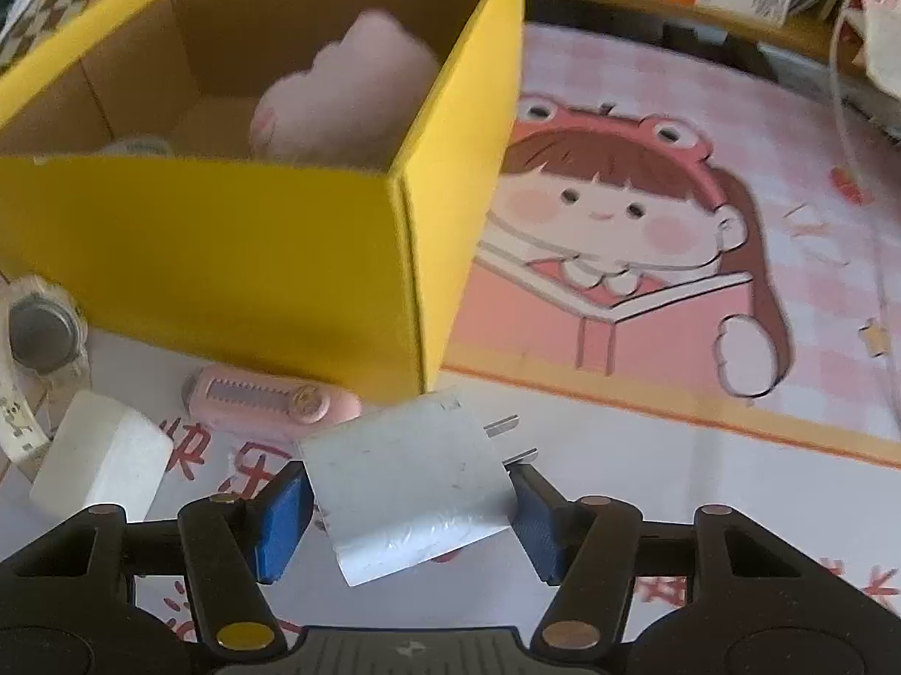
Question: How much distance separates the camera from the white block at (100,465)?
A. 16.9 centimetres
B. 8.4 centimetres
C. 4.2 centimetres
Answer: A.

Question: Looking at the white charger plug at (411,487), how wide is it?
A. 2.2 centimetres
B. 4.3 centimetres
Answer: B.

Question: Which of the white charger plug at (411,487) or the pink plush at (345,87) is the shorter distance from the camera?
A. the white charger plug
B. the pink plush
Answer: A.

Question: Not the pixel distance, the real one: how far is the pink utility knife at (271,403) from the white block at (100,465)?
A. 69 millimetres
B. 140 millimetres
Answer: A.

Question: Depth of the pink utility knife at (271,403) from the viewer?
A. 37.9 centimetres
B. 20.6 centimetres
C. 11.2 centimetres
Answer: B.

